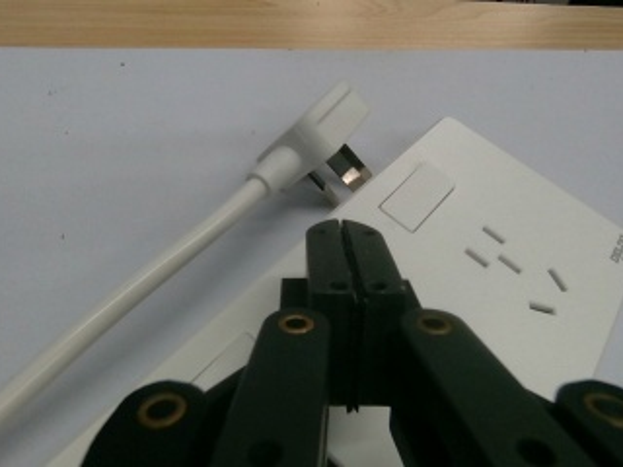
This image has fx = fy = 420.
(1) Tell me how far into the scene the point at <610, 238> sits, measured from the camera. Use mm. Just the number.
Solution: 149
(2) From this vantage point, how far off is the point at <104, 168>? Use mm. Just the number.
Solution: 155
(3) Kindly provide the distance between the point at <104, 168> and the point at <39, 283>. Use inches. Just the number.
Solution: 1.9
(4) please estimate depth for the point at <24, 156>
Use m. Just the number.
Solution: 0.151
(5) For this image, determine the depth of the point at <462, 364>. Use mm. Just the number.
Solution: 62
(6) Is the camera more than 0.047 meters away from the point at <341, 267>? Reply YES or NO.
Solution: YES.
